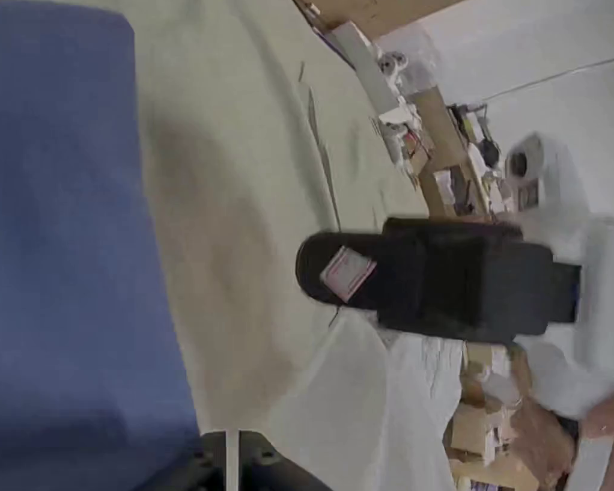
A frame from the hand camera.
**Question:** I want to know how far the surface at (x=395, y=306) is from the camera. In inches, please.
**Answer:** 5.7in

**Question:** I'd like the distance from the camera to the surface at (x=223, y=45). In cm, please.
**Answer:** 25.0cm

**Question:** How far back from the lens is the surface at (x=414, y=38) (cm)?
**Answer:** 107.2cm

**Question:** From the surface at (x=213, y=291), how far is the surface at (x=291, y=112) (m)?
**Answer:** 0.219m

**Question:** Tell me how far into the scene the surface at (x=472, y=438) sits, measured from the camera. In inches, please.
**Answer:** 67.5in

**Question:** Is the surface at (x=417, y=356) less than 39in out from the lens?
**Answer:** Yes

